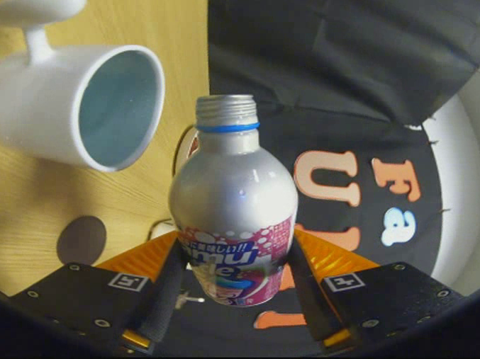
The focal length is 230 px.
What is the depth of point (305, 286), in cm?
8.6
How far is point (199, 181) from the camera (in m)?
0.099
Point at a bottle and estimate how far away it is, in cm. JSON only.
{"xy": [234, 196], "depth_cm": 9.4}
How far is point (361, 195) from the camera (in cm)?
82.1
